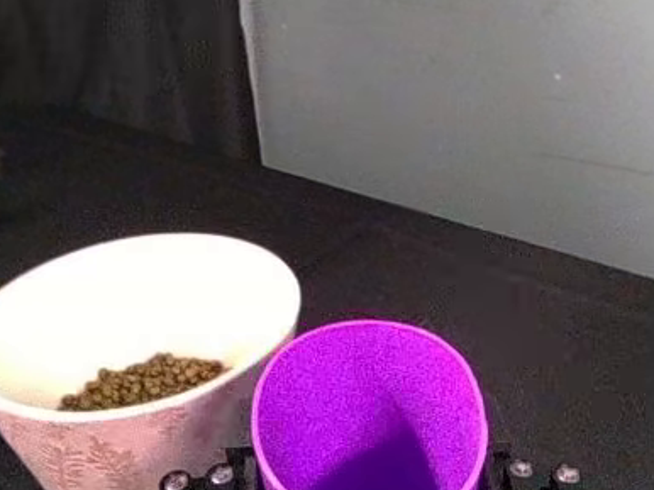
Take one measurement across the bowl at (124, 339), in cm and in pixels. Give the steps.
Actual size ~ 12.8 cm
Opposite edges: (23, 465), (234, 238)
Size in the image = sqrt((234 - 23)**2 + (465 - 238)**2) = 310 px
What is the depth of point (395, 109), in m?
0.865
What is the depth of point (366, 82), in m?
0.881
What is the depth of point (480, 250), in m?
0.448
